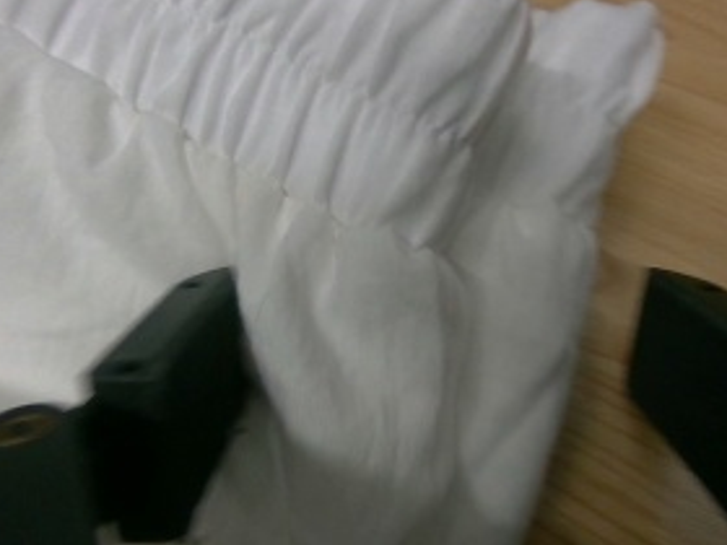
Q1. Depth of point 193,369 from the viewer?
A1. About 2.8 inches.

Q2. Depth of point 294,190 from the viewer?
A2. About 3.9 inches.

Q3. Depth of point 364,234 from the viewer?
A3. About 3.7 inches.

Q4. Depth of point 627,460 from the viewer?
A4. About 3.9 inches.

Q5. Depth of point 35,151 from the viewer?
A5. About 4.4 inches.

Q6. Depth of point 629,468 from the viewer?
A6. About 3.9 inches.

